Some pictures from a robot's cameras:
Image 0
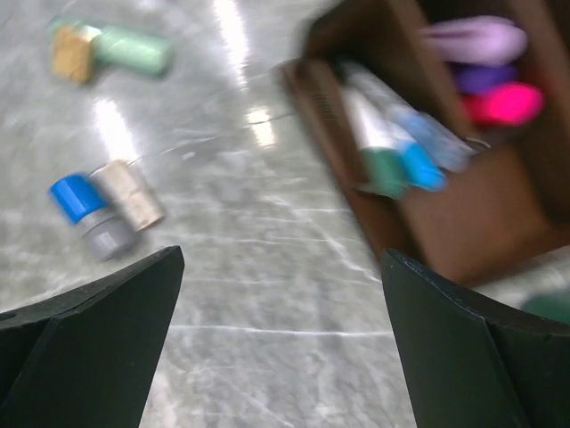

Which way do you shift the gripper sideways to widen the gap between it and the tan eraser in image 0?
Right.
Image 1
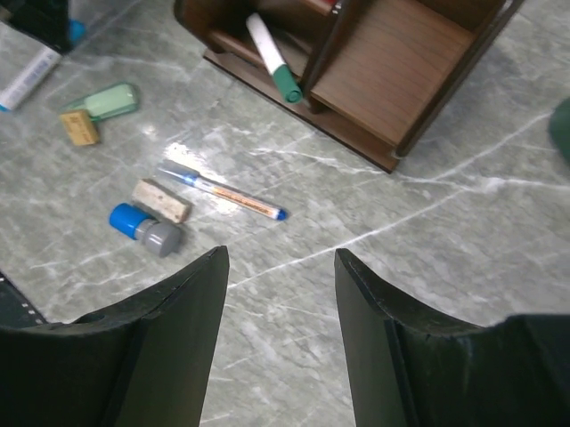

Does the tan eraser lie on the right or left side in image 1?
Left.
